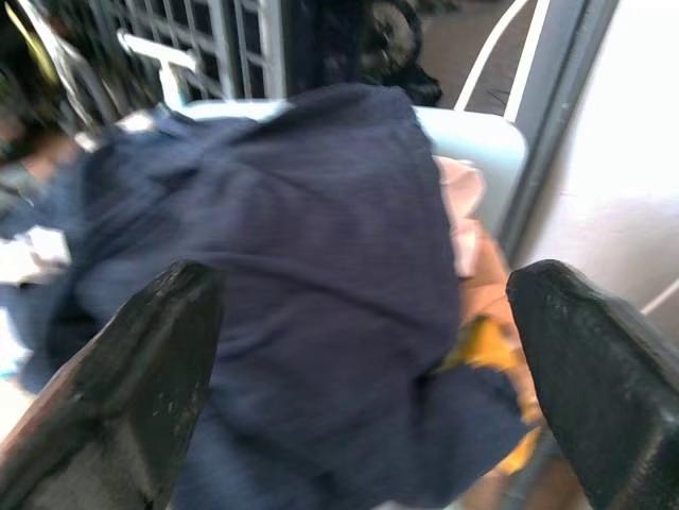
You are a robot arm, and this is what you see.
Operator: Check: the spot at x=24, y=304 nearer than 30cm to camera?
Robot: Yes.
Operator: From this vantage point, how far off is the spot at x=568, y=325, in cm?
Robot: Depth: 7.8cm.
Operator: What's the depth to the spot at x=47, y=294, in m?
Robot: It's roughly 0.216m from the lens.
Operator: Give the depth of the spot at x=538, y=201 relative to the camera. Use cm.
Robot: Around 85.5cm.
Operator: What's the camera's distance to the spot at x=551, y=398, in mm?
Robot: 86mm.
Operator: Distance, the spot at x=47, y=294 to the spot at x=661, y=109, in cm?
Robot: roughly 82.9cm
